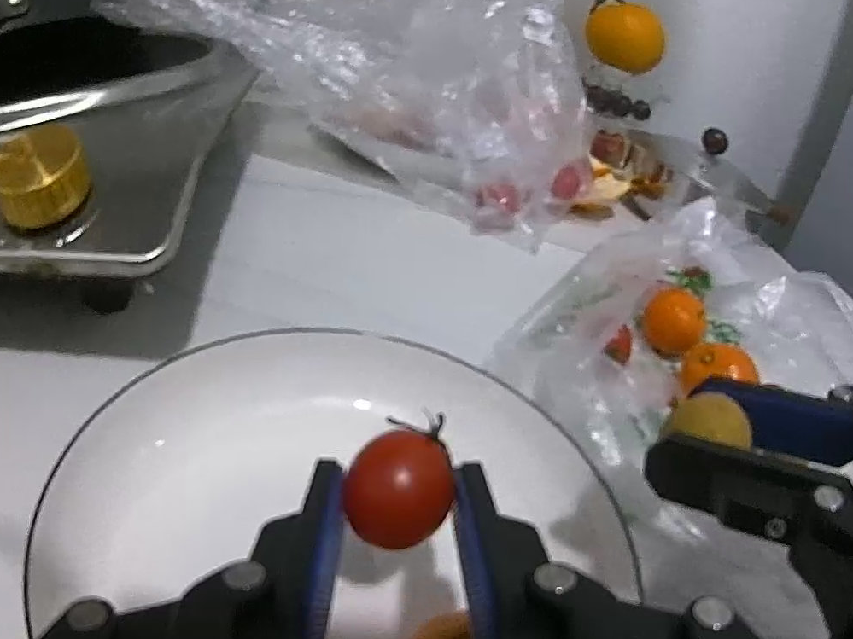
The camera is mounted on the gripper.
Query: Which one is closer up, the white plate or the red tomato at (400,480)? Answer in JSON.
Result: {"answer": "red tomato"}
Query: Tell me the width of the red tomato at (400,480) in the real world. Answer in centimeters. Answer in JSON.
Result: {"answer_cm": 2.4}
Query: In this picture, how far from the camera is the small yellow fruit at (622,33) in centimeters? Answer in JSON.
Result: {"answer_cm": 46.5}
